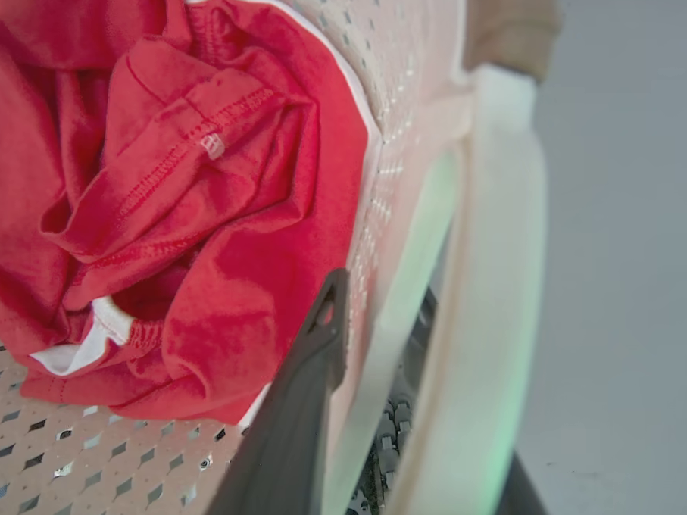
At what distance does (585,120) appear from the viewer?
1.321 feet

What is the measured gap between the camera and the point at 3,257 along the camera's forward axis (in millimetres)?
186

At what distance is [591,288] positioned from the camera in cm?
40.9

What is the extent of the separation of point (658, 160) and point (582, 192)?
0.316ft

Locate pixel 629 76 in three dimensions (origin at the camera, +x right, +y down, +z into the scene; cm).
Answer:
(31.7, -20.2, 38.8)

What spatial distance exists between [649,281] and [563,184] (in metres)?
0.154

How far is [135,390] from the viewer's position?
0.633 feet

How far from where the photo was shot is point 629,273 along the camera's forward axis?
1.362ft

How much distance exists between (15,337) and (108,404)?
55mm

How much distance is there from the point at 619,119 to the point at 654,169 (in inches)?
2.91

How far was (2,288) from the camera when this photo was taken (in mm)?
185

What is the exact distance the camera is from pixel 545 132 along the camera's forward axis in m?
0.408

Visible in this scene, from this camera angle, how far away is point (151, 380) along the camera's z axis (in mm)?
191

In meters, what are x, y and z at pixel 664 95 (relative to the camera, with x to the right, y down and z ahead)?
(0.363, -0.184, 0.390)

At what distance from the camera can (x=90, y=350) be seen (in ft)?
0.623

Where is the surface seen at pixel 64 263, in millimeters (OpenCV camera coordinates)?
(-137, 3, 191)
